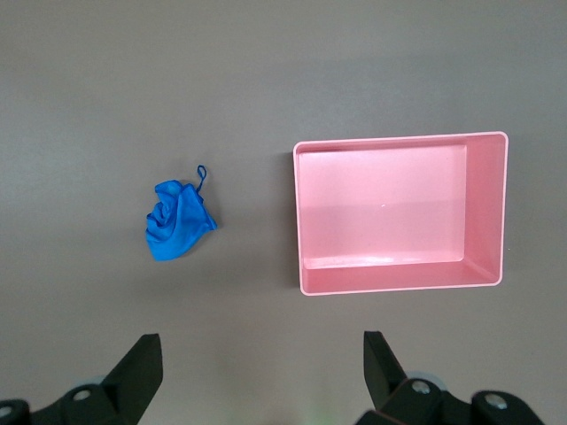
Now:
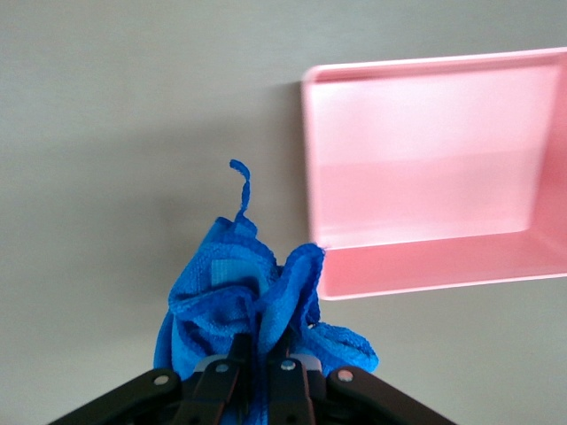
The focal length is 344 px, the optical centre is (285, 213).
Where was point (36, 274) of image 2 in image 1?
[106, 275]
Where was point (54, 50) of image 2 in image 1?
[145, 129]
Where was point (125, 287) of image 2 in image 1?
[165, 289]
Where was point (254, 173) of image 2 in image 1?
[262, 209]
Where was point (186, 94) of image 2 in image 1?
[221, 157]
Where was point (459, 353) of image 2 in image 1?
[421, 364]
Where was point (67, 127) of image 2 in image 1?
[145, 175]
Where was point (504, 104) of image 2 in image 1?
[432, 168]
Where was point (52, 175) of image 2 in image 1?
[130, 205]
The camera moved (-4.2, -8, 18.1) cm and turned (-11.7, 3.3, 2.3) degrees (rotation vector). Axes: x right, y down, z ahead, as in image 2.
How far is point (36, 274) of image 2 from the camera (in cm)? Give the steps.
In image 1: (106, 275)
Lens distortion: small
With the camera's turn undone = (106, 275) rotated by (11.7, -3.3, -2.3) degrees = (85, 213)
Disparity in y = 213 - 274 = -61 px
Pixels from centre = 213 - 213 = 0 px
Depth = (focal length * move down - pixels from centre * move ahead) / disparity = (344 * (-8) - 0 * 18.1) / (-61) = (-2752 - 0) / (-61) = -2752 / (-61) = 45.1 cm
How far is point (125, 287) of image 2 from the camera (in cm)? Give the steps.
In image 1: (165, 289)
Lens distortion: small
With the camera's turn undone = (165, 289) rotated by (11.7, -3.3, -2.3) degrees = (147, 223)
Disparity in y = 223 - 287 = -64 px
Pixels from centre = 223 - 213 = 10 px
Depth = (focal length * move down - pixels from centre * move ahead) / disparity = (344 * (-8) - 10 * 18.1) / (-64) = (-2752 - 181) / (-64) = -2933 / (-64) = 45.8 cm
